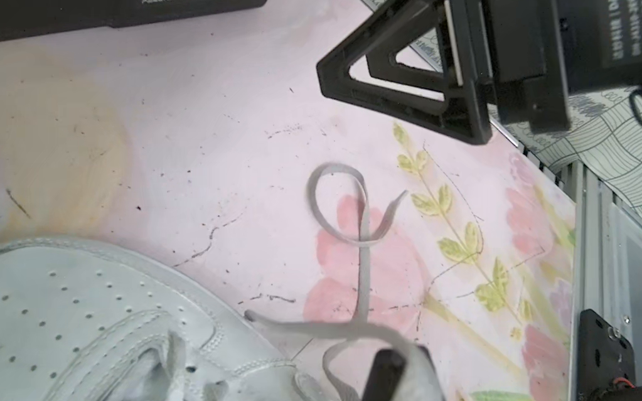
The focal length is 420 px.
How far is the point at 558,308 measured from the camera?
1.323 feet

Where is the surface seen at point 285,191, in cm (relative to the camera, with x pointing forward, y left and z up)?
(32.4, 2.4, 0.9)

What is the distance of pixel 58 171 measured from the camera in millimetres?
268

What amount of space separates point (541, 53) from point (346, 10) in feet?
1.142

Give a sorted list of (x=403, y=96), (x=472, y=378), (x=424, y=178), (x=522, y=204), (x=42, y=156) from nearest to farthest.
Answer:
1. (x=403, y=96)
2. (x=42, y=156)
3. (x=472, y=378)
4. (x=424, y=178)
5. (x=522, y=204)

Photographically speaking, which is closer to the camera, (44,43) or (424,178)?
(44,43)

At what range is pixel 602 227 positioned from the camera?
0.495 meters

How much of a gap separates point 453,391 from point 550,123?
246 mm

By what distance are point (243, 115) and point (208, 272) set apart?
112 millimetres

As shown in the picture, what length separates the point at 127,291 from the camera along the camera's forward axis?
0.211 m

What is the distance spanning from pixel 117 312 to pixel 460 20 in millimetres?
176

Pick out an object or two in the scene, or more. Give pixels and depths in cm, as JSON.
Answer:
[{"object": "sneaker", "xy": [67, 354], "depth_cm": 18.8}]

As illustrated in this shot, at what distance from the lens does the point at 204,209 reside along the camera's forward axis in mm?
294

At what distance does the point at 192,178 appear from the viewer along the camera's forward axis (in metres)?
0.298

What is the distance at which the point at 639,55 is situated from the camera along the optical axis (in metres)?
0.125

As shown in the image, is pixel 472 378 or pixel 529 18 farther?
pixel 472 378

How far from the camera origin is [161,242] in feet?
0.907

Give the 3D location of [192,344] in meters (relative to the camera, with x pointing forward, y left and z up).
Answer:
(0.209, 0.053, -0.056)
